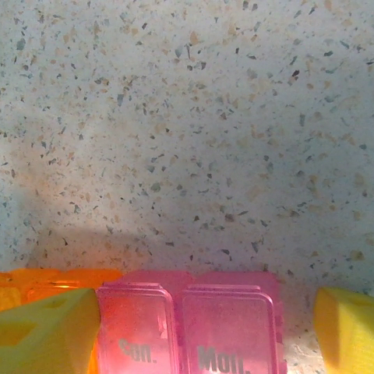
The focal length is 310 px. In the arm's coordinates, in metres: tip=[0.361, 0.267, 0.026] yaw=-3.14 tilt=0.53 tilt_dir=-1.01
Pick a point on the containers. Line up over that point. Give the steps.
Containers: pixel (188, 328)
Going straight down, the gripper lands at: (205, 303)
Offset right in the picture ≈ -0.003 m
Offset up in the picture ≈ -0.003 m
Picture right, in the arm's axes = (cos(yaw), sin(yaw)) = (cos(-3.14), sin(-3.14)) = (-1.000, -0.002)
Picture up, in the arm's axes = (-sin(yaw), cos(yaw)) = (0.002, -1.000)
Move = offset right · picture right + offset up · picture up = -0.003 · (-1.000, -0.002) + (-0.003) · (0.002, -1.000) = (0.003, 0.003) m
New position = tip + move = (0.361, 0.267) + (0.003, 0.003) = (0.364, 0.270) m
Length of the move = √(0.003² + 0.003²) = 0.004 m
Lined up before moving (within 0.02 m)? 0.004 < 0.02, so yes
